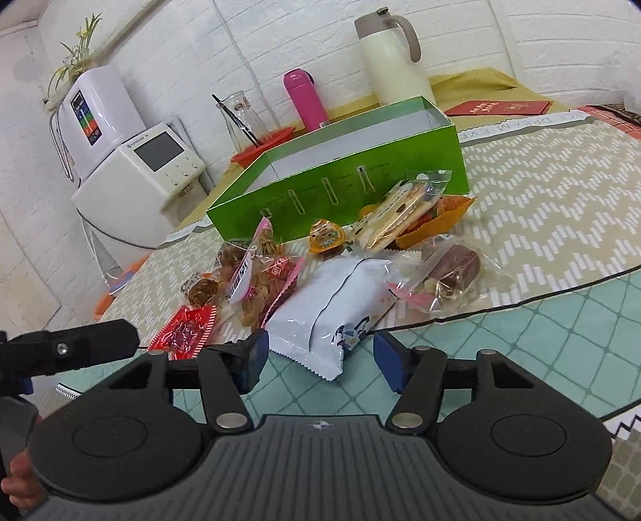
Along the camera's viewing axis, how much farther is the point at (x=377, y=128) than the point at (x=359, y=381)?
Approximately 26 centimeters
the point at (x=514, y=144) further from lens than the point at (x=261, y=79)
No
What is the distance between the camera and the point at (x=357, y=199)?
Approximately 28 centimeters
